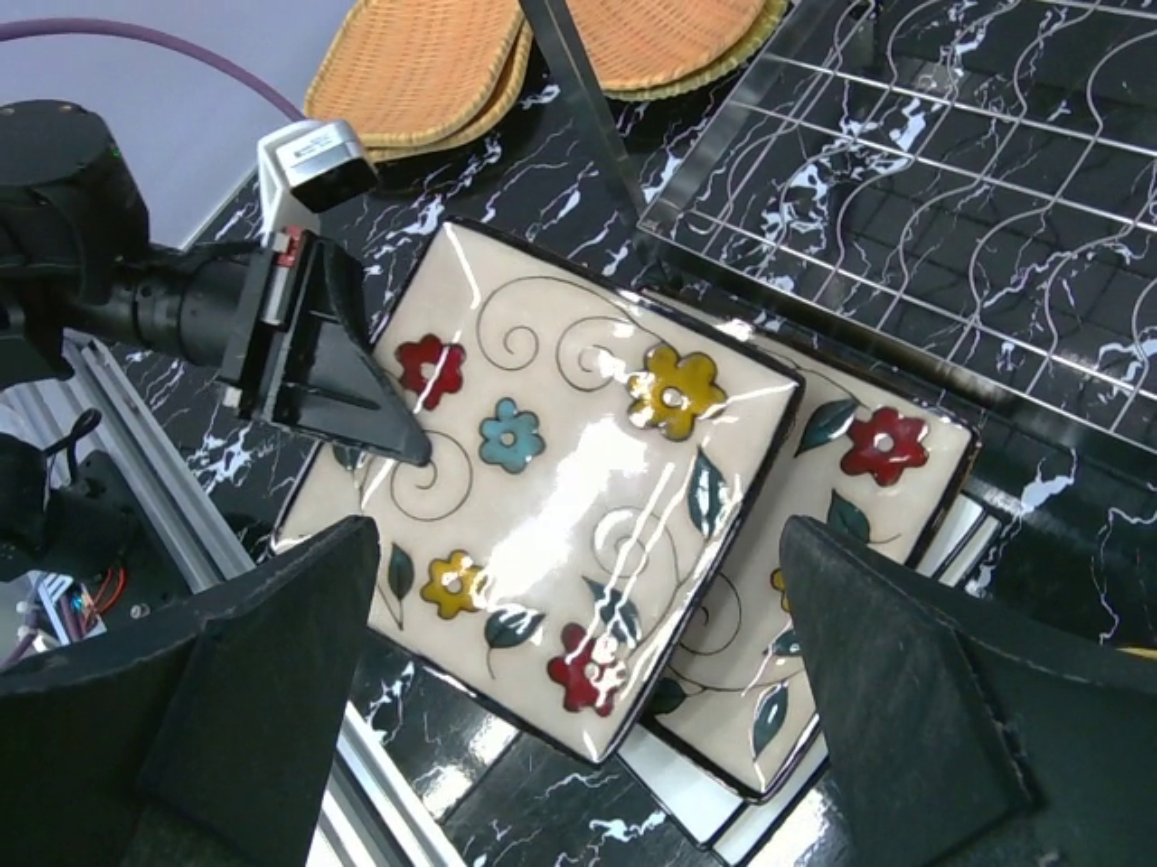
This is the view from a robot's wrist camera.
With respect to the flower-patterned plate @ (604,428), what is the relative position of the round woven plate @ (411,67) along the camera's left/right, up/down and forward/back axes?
6.6 inches left; 13.1 inches up; 11.5 inches forward
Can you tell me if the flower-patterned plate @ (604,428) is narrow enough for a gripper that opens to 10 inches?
Yes
